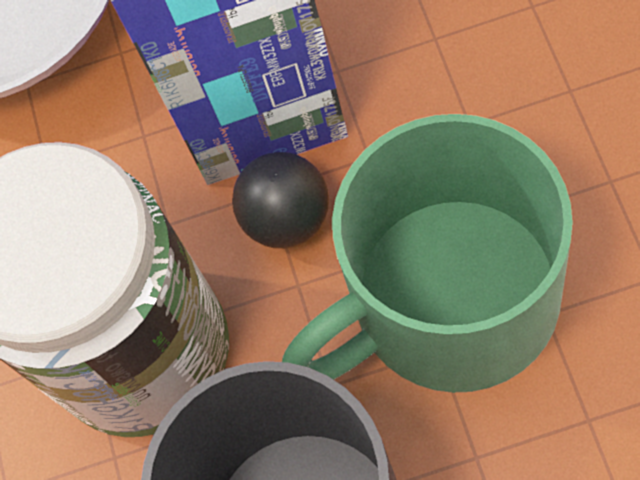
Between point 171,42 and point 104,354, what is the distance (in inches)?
4.43

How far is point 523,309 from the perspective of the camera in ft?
1.348

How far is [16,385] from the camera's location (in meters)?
0.507

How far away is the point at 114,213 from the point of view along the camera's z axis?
38.9 centimetres

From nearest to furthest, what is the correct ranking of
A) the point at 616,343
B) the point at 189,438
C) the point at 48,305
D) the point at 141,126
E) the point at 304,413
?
the point at 48,305
the point at 189,438
the point at 304,413
the point at 616,343
the point at 141,126

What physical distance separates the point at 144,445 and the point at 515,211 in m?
0.177

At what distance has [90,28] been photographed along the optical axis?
0.522m

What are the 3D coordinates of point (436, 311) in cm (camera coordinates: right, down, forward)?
(4.7, 2.9, 49.1)

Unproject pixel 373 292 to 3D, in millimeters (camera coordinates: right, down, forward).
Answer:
(22, 21, 497)

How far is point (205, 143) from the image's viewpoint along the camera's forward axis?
1.630 ft

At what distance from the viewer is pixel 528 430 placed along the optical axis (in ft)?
1.549

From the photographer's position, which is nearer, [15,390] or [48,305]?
[48,305]

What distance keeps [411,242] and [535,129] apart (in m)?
0.074

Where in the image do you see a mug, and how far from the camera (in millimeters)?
(446,256), 499 millimeters

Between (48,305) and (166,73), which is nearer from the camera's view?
(48,305)

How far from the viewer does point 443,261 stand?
19.62 inches

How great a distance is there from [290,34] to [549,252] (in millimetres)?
135

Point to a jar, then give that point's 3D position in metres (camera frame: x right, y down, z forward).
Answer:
(100, 291), at (-0.068, 0.016, 0.380)

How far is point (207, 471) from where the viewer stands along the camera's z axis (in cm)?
44.6
